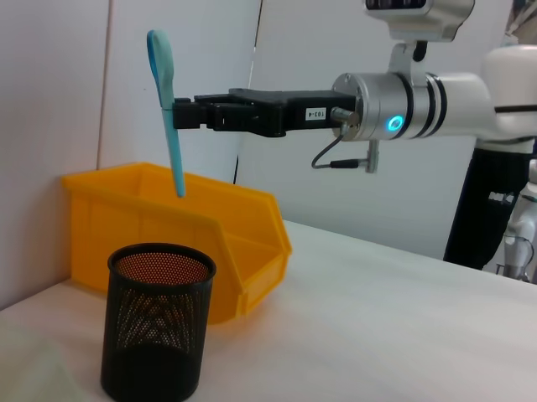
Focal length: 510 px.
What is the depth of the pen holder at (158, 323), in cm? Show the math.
Real span ≈ 7.7 cm
Opposite edges: (104, 320), (207, 326)
Apparent span = √((207 - 104)² + (326 - 320)²) = 103 px
Depth = focal length × real span / apparent span = 510 × 7.7 / 103 = 38.1 cm
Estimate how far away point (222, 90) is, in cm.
83.1
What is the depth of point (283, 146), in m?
0.938
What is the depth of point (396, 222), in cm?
90.1
